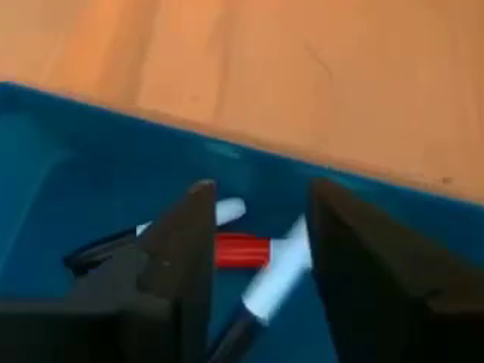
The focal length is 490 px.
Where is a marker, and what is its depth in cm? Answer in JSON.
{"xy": [273, 284], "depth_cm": 21.3}
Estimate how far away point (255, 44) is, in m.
0.265
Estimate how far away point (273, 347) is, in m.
0.209
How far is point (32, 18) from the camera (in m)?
0.263
